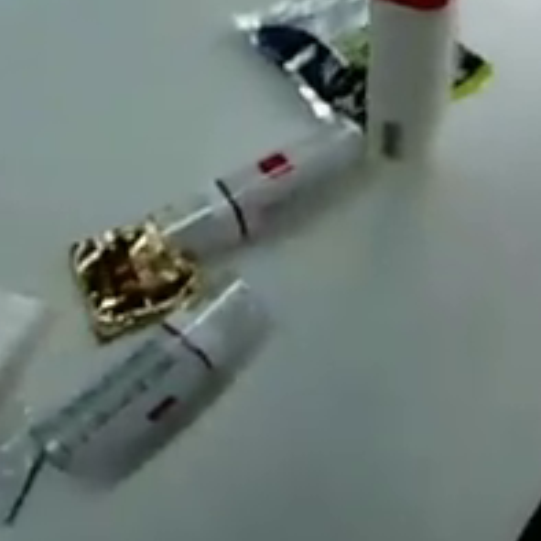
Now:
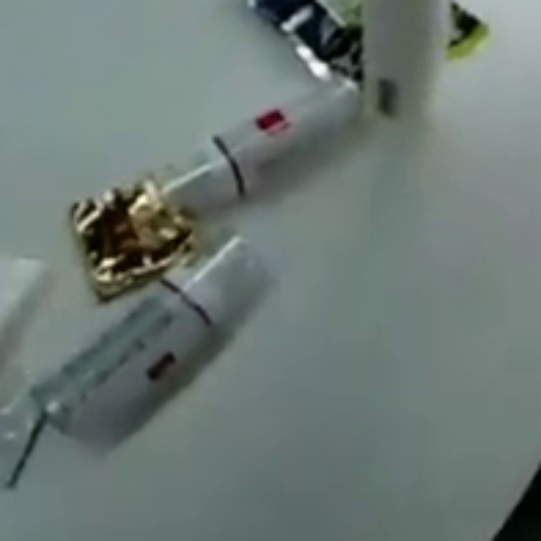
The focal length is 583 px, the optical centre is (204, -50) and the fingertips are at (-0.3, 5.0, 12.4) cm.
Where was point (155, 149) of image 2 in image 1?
[156, 189]
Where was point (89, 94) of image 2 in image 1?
[90, 130]
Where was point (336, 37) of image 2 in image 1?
[339, 76]
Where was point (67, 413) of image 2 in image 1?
[67, 452]
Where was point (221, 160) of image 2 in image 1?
[222, 203]
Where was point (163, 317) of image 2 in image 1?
[164, 360]
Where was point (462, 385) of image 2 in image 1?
[463, 424]
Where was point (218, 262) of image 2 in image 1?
[219, 305]
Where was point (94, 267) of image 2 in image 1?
[95, 307]
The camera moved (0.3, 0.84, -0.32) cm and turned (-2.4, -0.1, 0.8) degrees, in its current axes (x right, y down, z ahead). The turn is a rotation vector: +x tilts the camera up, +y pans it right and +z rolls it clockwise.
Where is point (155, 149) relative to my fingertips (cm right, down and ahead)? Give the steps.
Match in image 1: (156, 189)
Lens distortion: too large to triangulate
Estimated depth ≈ 32.5 cm
Right of the camera ≈ -2.9 cm
Down from the camera ≈ 11.6 cm
From the fingertips = (right, down, depth) - fingertips = (-2.9, 11.6, 32.5) - (-0.3, 5.0, 12.4) = (-2.6, 6.6, 20.1) cm
Between the fingers? no
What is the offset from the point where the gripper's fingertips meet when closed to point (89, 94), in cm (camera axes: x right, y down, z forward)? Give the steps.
Match in image 1: (90, 130)
Lens distortion: too large to triangulate
Estimated depth ≈ 37.4 cm
Right of the camera ≈ -7.7 cm
Down from the camera ≈ 9.6 cm
From the fingertips = (right, down, depth) - fingertips = (-7.7, 9.6, 37.4) - (-0.3, 5.0, 12.4) = (-7.4, 4.6, 25.0) cm
Between the fingers? no
